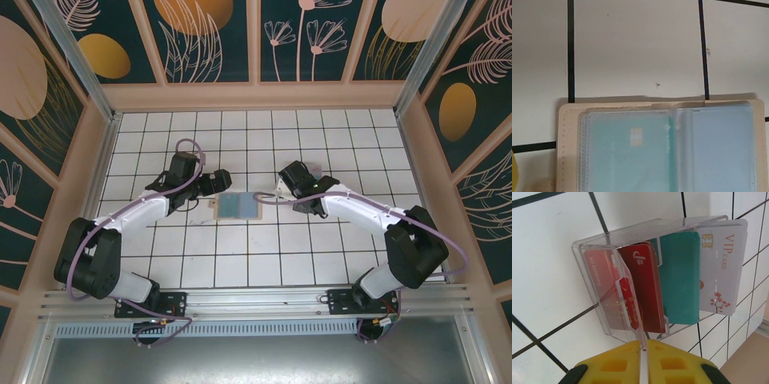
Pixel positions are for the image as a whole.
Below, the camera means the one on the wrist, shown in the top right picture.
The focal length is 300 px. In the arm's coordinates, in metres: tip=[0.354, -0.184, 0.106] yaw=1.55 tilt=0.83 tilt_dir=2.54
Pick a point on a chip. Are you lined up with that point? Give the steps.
Chip: pixel (636, 136)
Where the gripper would land if lowered vertically: (580, 140)
Gap right in the image ≈ 0.034 m
Gap up in the image ≈ 0.001 m
Image right, in the arm's axes = (cos(yaw), sin(yaw)) = (cos(1.55), sin(1.55)) = (0.021, 1.000)
Image up, in the arm's axes = (-sin(yaw), cos(yaw)) = (-1.000, 0.021)
Move = gap right × image right + gap up × image up = 0.034 × (0.021, 1.000) + 0.001 × (-1.000, 0.021) = (0.000, 0.034) m
New position = tip + move = (0.354, -0.184) + (0.000, 0.034) = (0.354, -0.150) m
Length of the move = √(0.000² + 0.034²) = 0.034 m
Lined up (within 0.02 m)? 0.034 ≥ 0.02, so no
